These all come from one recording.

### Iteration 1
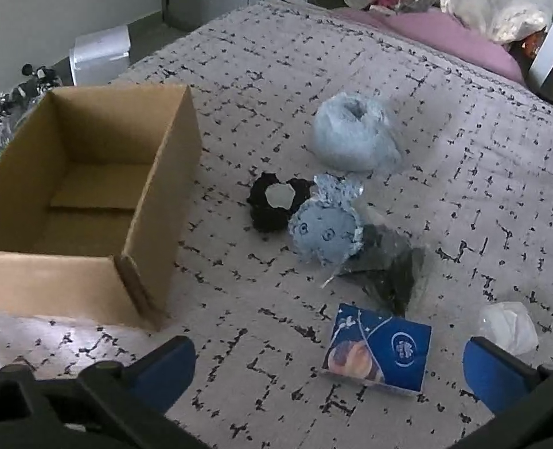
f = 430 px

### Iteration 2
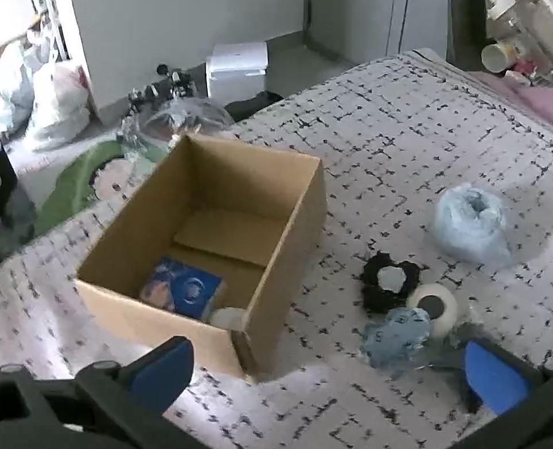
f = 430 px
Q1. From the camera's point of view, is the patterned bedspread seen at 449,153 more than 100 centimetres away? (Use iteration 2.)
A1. no

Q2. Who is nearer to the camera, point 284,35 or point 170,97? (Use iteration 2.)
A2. point 170,97

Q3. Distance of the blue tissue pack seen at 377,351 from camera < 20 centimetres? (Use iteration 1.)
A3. no

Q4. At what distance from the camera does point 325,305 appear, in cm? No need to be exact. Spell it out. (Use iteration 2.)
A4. thirty-nine centimetres

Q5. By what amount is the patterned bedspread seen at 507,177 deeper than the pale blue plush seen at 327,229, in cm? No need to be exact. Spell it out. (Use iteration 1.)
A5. eleven centimetres

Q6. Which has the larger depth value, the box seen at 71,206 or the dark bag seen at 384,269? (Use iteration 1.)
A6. the box

